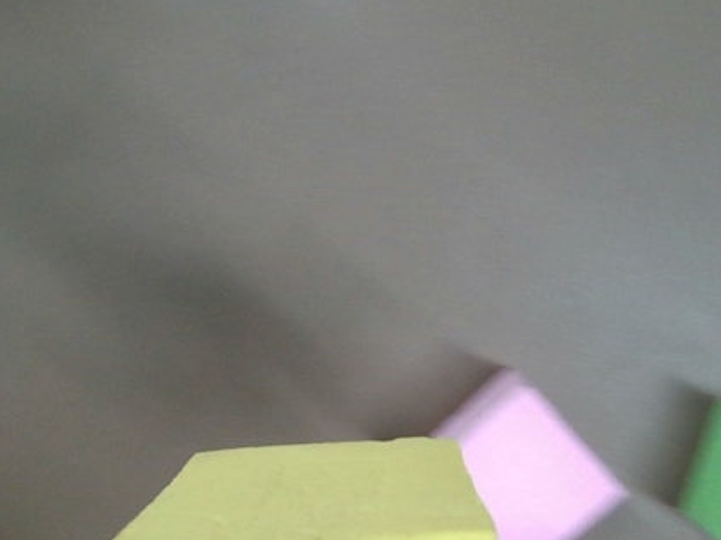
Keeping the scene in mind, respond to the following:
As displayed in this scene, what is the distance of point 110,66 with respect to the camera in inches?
13.71

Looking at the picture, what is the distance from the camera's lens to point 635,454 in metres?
0.315

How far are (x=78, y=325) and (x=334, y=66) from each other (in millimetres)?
186

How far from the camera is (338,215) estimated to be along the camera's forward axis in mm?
333

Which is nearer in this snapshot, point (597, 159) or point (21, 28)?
point (597, 159)

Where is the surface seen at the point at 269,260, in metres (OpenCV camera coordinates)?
(-0.045, -0.004, 0.336)

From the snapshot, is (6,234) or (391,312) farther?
(6,234)

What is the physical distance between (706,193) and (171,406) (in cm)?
28.3

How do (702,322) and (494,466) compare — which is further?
(702,322)

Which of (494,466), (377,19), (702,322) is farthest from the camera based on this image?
(377,19)

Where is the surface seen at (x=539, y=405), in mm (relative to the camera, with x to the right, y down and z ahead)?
(71, 54, 260)

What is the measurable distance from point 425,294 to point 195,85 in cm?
15.7

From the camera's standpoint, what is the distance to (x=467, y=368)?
32.4cm

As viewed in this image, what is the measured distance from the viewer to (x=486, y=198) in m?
0.326

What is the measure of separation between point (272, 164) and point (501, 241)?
0.119m

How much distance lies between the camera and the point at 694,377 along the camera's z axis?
12.33 inches

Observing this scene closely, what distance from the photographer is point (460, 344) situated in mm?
325

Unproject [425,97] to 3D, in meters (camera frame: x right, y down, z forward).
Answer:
(0.032, -0.084, 0.331)

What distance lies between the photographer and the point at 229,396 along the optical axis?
13.22 inches

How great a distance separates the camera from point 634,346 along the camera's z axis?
31.6cm

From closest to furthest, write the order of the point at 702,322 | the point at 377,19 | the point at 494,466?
the point at 494,466, the point at 702,322, the point at 377,19

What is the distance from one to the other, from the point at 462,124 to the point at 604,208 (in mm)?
80

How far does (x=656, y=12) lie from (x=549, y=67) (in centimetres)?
5.6
